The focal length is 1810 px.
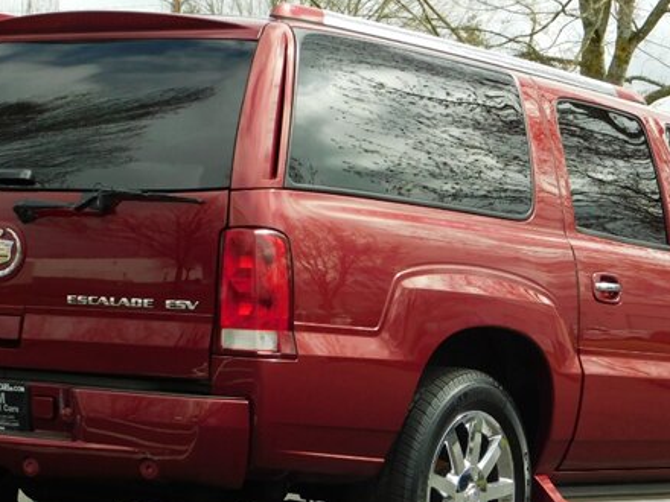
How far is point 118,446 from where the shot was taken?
552cm

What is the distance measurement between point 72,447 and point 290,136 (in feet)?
3.89

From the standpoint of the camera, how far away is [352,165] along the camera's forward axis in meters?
5.91

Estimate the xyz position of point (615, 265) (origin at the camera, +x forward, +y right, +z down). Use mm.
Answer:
(6942, 1079, 56)

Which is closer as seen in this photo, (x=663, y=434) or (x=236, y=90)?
(x=236, y=90)

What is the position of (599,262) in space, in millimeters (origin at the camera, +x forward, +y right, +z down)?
(6849, 1001, 43)

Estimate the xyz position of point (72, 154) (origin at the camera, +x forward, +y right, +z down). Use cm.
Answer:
(584, -84, -31)

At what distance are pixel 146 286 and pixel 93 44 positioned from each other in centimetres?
98

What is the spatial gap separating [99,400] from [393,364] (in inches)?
37.2

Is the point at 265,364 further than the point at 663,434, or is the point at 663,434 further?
the point at 663,434

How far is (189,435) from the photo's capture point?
5432 millimetres

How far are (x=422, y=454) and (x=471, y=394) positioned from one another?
0.33 meters

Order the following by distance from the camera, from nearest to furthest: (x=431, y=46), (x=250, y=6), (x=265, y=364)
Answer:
(x=265, y=364)
(x=431, y=46)
(x=250, y=6)

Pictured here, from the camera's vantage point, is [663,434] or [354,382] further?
[663,434]

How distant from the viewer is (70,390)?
18.4 feet

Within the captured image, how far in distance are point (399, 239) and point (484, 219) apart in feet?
1.91

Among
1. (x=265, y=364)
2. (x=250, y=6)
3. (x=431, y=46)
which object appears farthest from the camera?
(x=250, y=6)

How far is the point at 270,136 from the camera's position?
5.66m

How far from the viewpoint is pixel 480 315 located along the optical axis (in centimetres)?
615

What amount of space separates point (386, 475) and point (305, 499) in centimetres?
38

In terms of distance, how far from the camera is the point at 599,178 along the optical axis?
714 cm

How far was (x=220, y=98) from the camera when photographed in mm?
5765

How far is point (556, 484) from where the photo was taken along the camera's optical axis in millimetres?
6953
